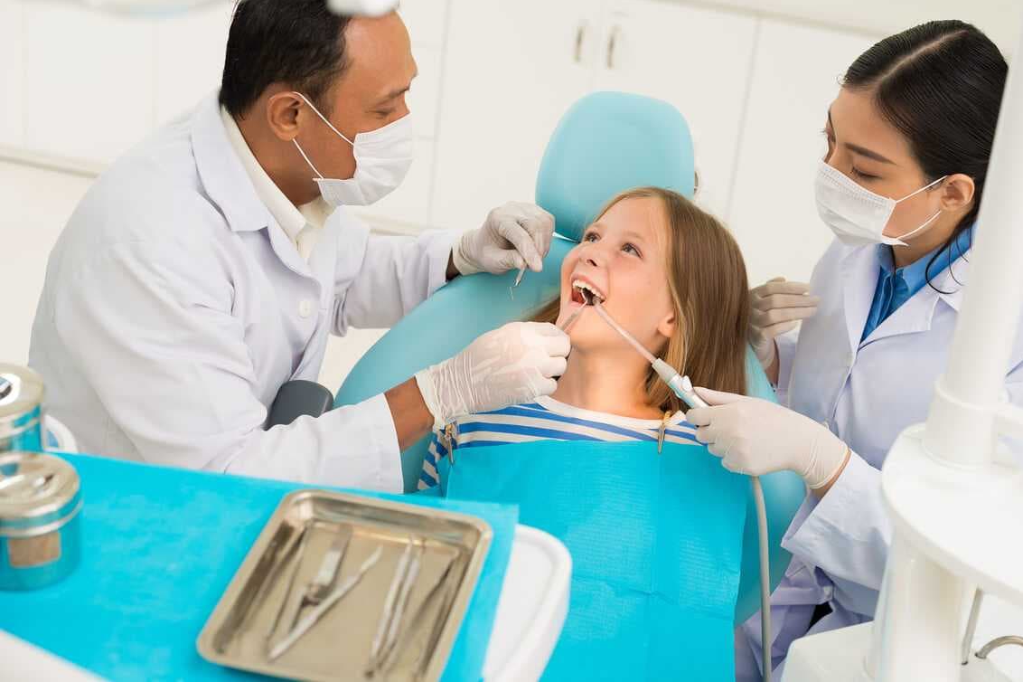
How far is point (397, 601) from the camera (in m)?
0.941
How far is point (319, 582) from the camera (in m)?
0.963
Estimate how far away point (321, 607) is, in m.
0.929
